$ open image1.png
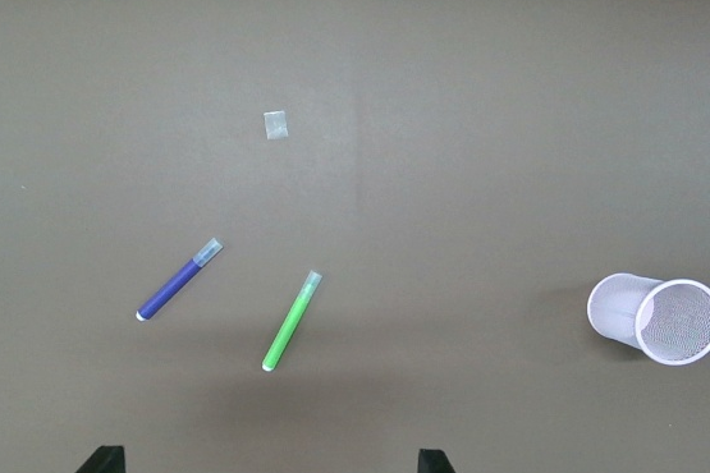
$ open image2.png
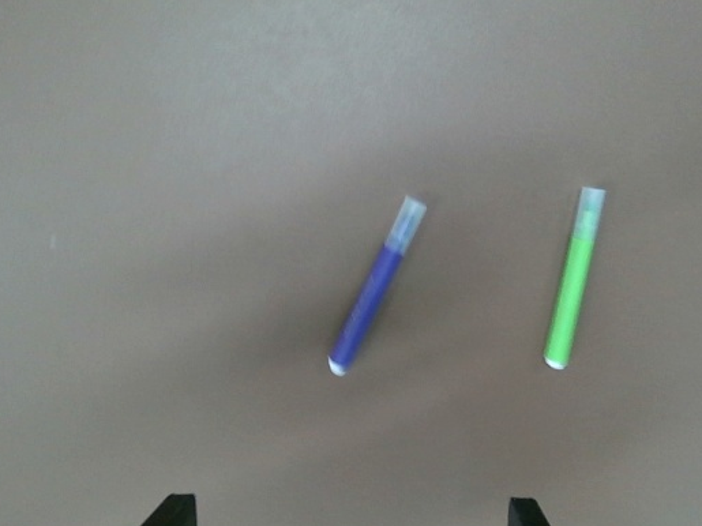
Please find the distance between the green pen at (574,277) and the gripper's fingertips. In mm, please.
approx. 257mm
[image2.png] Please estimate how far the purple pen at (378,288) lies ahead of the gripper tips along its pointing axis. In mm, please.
approx. 202mm
